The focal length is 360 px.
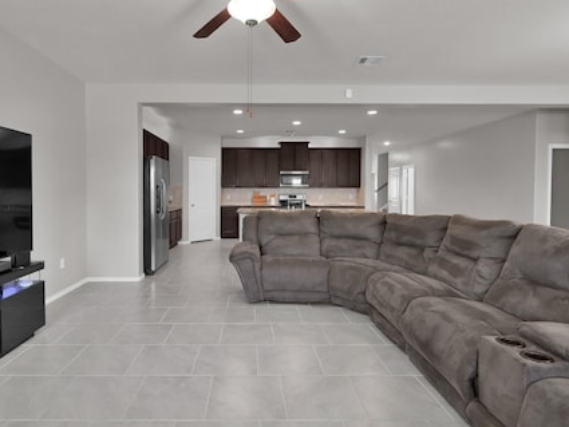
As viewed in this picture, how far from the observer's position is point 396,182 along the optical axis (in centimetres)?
1197

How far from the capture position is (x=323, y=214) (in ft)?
14.9

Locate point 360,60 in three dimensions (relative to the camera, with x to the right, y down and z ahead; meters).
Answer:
(0.81, -1.68, 3.98)

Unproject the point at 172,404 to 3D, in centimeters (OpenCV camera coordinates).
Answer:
(-66, 110, 203)

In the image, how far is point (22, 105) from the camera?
3092 mm

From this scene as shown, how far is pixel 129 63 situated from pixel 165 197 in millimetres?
2216

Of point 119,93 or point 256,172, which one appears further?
point 256,172

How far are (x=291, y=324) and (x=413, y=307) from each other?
1.16 meters

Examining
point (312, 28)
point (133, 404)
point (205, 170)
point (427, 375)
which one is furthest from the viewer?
point (205, 170)

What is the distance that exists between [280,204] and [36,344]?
6870 mm

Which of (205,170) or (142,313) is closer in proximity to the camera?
(142,313)

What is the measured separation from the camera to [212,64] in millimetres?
3892

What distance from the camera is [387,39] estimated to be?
3446mm

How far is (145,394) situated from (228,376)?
1.75ft

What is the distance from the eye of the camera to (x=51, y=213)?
3.61 meters

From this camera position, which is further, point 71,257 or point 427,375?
point 71,257

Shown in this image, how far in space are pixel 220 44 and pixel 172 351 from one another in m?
2.78

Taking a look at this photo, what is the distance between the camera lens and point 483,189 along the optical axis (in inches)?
302

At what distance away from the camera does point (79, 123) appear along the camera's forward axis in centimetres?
423

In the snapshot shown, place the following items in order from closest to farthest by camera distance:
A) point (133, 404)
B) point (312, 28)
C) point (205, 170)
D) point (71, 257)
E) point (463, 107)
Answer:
point (133, 404)
point (312, 28)
point (71, 257)
point (463, 107)
point (205, 170)

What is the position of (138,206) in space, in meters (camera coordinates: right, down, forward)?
(-1.98, -0.09, 4.60)

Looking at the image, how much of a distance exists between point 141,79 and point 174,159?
3.48 meters

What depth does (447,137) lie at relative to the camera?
892 centimetres
